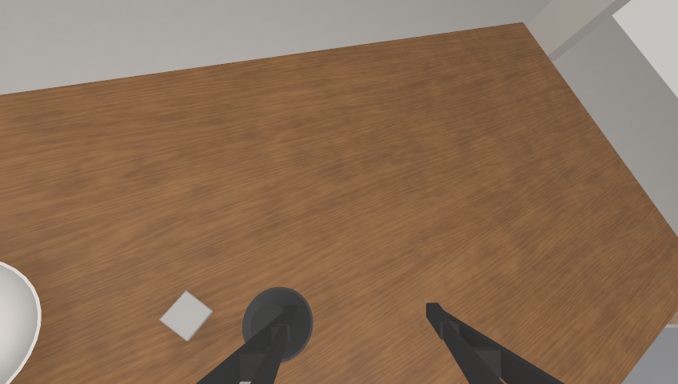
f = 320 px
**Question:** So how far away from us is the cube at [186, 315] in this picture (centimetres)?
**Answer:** 37.7

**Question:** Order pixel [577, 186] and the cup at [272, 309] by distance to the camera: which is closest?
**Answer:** cup at [272, 309]

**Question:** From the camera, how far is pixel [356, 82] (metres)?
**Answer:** 0.657

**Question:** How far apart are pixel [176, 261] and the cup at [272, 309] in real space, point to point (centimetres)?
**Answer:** 14.4

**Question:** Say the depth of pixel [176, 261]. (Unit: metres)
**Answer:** 0.430

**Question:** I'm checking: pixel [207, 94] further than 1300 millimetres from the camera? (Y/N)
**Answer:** N

